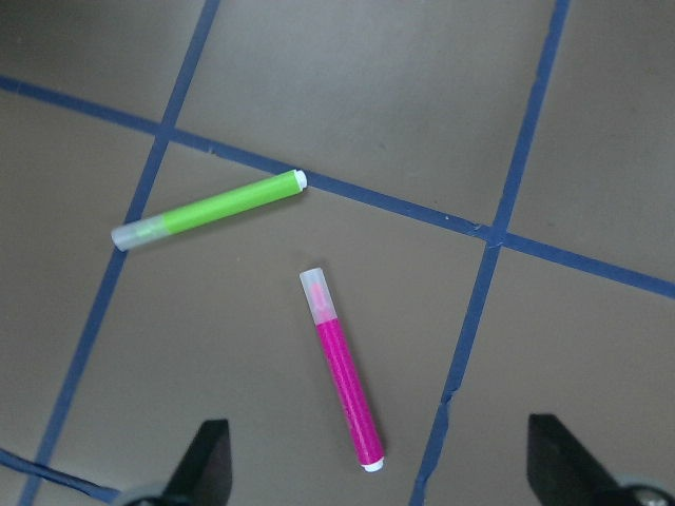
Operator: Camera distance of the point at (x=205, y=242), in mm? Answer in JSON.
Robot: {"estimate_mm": 332}
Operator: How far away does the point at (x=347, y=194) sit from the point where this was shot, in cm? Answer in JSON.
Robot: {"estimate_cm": 33.4}
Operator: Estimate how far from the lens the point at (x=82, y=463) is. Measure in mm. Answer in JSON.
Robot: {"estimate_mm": 318}
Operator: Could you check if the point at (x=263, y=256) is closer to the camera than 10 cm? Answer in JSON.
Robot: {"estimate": false}
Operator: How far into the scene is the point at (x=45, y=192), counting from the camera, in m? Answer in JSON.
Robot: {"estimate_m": 0.338}
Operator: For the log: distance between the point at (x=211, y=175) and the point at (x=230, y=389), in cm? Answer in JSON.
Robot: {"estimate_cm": 14.5}
